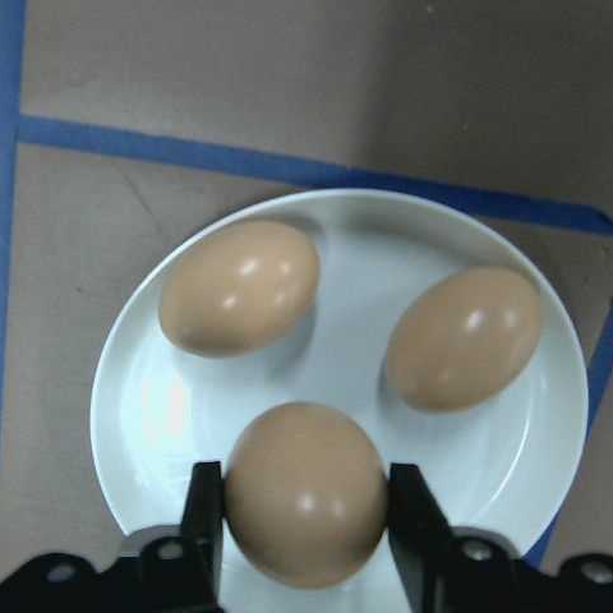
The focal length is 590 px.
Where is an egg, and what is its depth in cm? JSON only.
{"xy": [305, 491], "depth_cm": 13.5}
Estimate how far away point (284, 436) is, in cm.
14.3
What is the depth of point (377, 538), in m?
0.14
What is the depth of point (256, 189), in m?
0.21
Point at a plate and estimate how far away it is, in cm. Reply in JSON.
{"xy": [142, 422], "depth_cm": 23.1}
